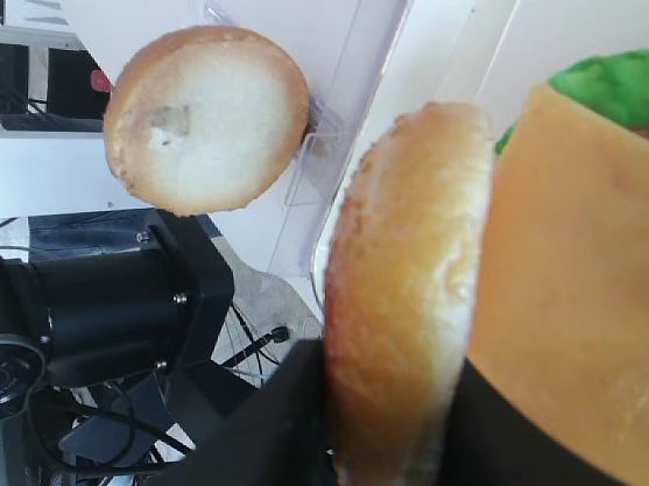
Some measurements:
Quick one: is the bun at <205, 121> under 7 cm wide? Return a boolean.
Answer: False
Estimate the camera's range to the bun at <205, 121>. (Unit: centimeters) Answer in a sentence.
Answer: The range from the camera to the bun at <205, 121> is 26.1 cm.
